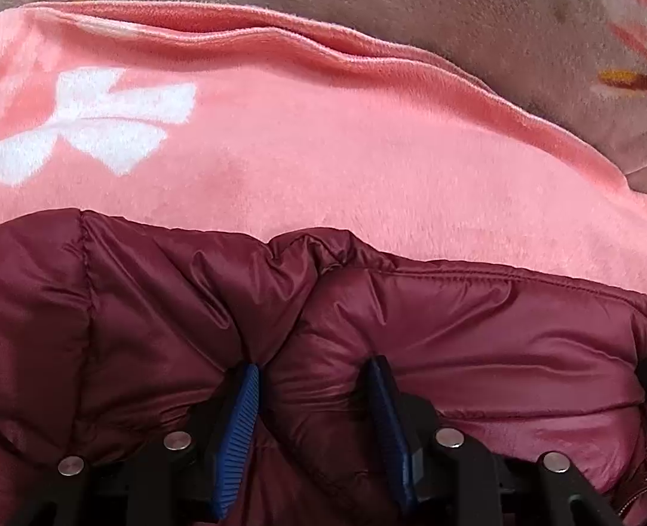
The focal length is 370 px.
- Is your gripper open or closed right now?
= The gripper is open, with a gap between its two fingers.
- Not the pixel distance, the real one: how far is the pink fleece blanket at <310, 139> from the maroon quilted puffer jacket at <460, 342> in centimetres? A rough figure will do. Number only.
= 11
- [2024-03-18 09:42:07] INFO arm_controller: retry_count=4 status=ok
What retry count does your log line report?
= 4 retries
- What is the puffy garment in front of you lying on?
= a pink blanket with a white pattern
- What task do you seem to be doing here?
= handling or folding a garment
